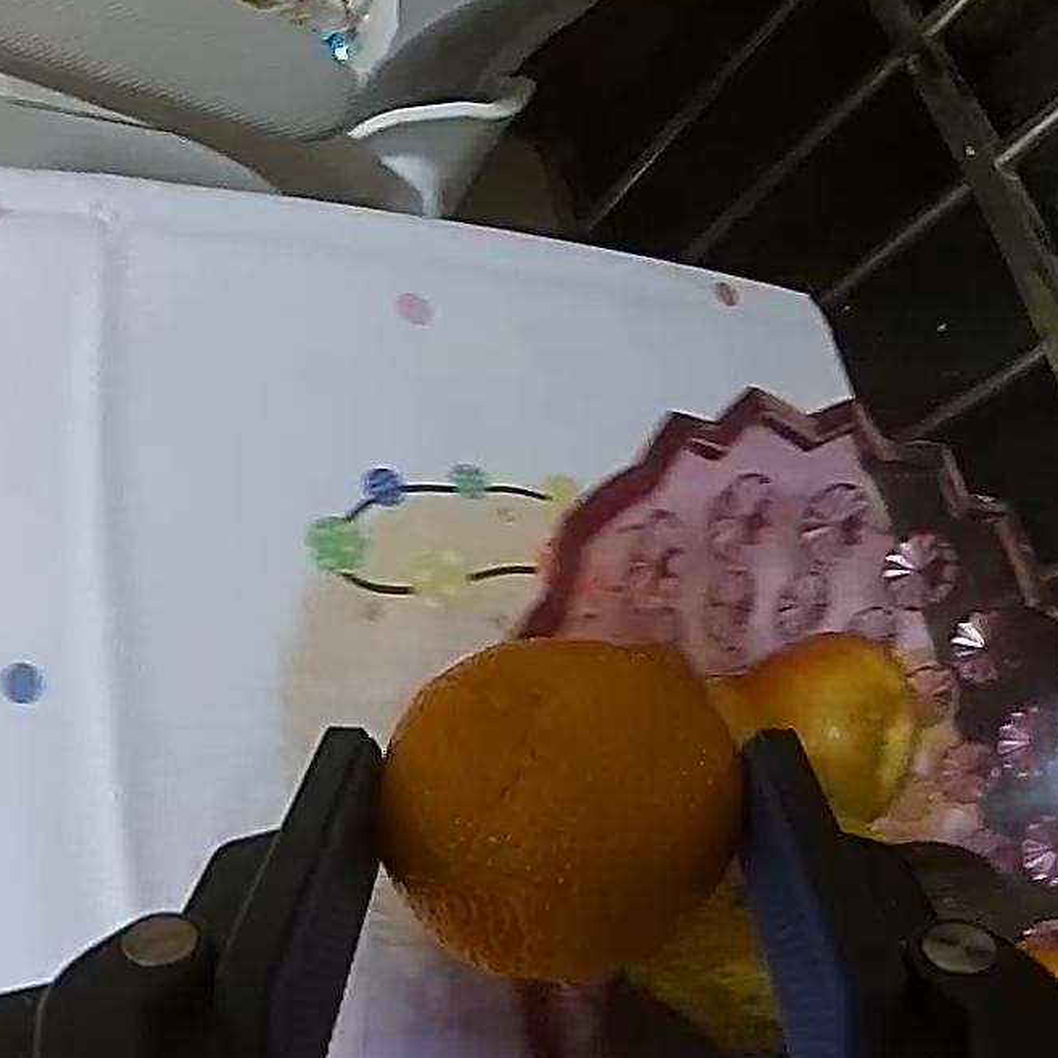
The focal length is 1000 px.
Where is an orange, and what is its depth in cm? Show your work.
Pixel: (564, 778)
Opposite edges: (383, 797), (738, 821)
Apparent size = sqrt((738 - 383)^2 + (821 - 797)^2) = 356 px
True size ≈ 4.0 cm
Distance = focal length * true size / apparent size = 1000 * 4.0 / 356 = 11.2 cm
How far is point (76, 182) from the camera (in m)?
0.29
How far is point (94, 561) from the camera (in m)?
0.24
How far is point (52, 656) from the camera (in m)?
0.23
